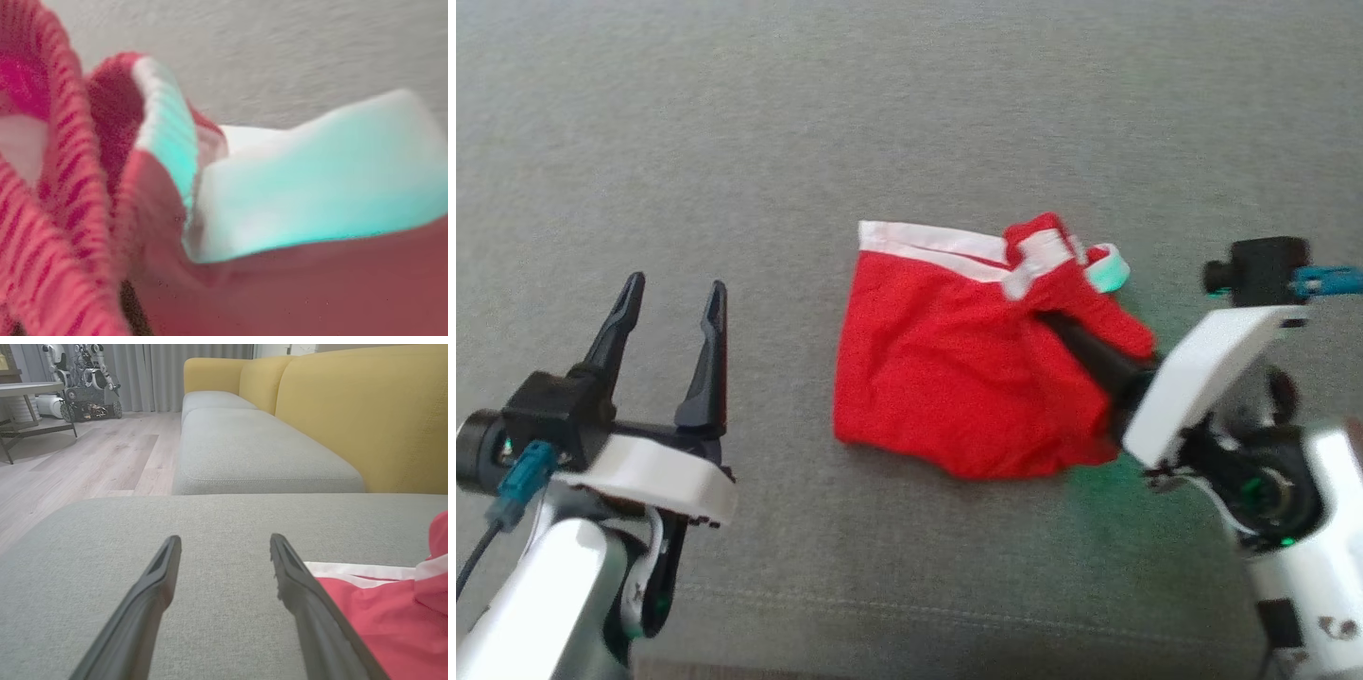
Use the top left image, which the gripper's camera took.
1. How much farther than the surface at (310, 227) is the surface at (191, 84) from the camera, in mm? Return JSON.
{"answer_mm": 114}
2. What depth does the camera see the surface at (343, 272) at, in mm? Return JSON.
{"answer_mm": 138}
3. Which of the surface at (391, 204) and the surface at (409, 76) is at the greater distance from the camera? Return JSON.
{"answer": "surface at (409, 76)"}
